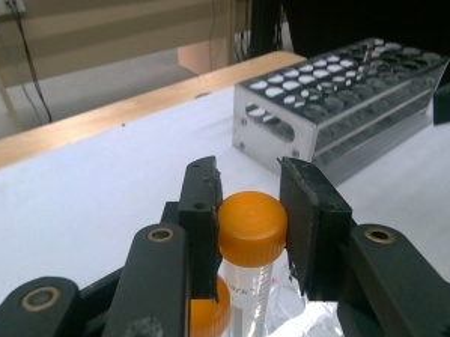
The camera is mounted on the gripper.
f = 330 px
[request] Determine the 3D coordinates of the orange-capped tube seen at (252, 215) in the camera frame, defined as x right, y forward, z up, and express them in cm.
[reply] (1.0, 9.1, -1.0)
